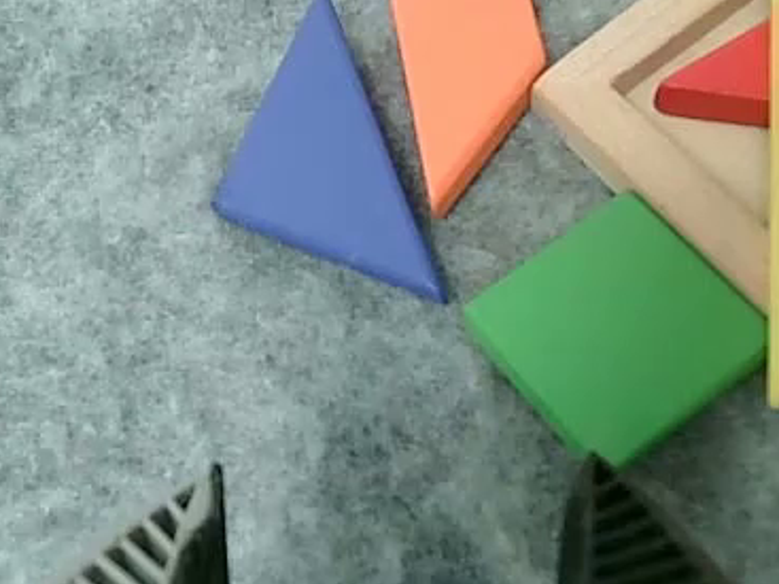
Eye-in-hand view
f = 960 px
Question: Please determine how far apart the red triangle at column 722, row 81 and the orange parallelogram at column 468, row 30 are. [centimeters]
Answer: Approx. 4.5 cm

Question: Compute the depth of the orange parallelogram at column 468, row 30 in camera coordinates. [centimeters]
Answer: Approx. 17.6 cm

Question: Give the depth of the purple-blue triangle at column 325, row 156 relative to the camera. [centimeters]
Answer: Approx. 17.4 cm

Question: How wide does the hand have to open to take the green square at column 616, row 328 (centimeters)?
Answer: Approx. 3.6 cm

Question: How far does the camera sit from the square wooden tray at column 616, row 92 (centimeters)?
Answer: Approx. 17.1 cm

